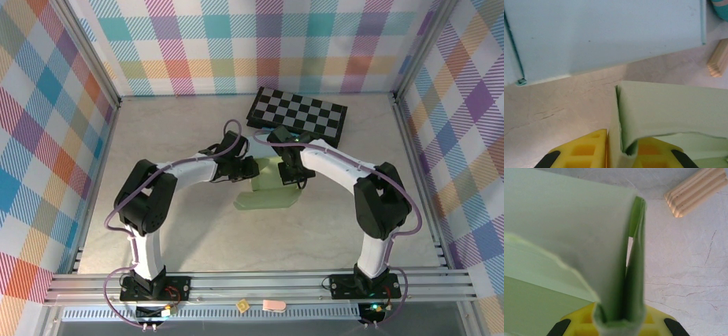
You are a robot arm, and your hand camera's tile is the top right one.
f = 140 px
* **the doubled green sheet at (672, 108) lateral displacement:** Right 2.4 centimeters.
